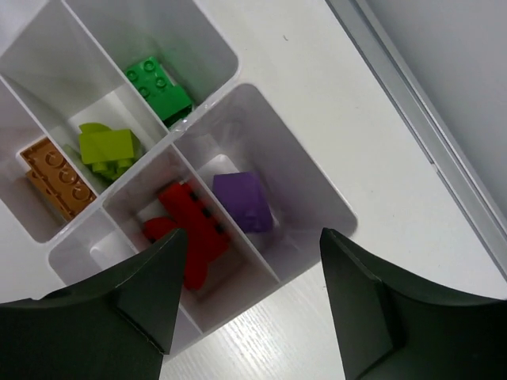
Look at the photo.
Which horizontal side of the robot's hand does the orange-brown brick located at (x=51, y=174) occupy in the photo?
Left

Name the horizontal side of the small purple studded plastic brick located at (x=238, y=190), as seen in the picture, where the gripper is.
Right

